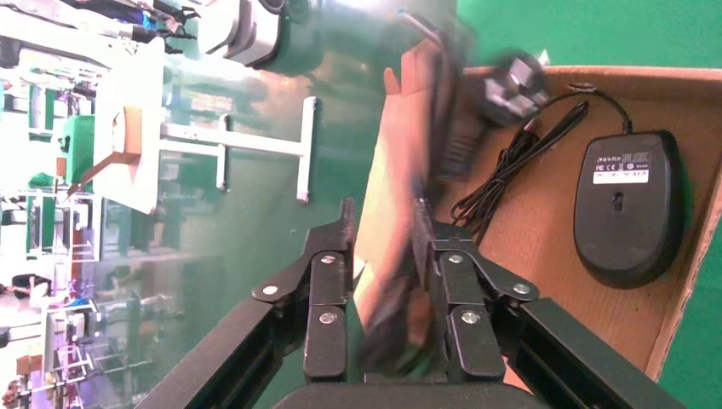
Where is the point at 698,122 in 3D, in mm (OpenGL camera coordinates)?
(225, 58, -245)

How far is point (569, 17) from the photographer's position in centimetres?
30.4

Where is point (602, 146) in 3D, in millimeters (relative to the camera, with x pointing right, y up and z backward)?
(170, 44, -261)

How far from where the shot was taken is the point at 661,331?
0.257m

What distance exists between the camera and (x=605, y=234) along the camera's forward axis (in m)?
0.251

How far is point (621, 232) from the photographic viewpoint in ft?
0.801

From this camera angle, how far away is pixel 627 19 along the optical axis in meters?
0.277

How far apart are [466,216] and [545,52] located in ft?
0.514

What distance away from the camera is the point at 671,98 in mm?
250

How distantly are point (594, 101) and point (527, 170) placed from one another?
0.072 metres

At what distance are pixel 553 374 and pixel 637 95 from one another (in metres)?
0.258

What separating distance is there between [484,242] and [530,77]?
5.81 inches

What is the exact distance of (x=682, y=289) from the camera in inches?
9.69

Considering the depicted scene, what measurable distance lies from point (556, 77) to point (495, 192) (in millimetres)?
103

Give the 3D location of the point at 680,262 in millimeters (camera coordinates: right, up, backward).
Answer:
(219, -36, -252)

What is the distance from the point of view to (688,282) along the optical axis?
242mm

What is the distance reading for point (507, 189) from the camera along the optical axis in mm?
334

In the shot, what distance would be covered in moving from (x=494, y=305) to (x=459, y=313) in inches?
0.69
